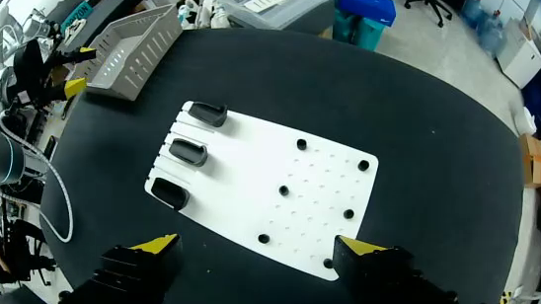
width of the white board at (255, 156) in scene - 159 mm.
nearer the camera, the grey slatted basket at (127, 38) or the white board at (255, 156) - The white board.
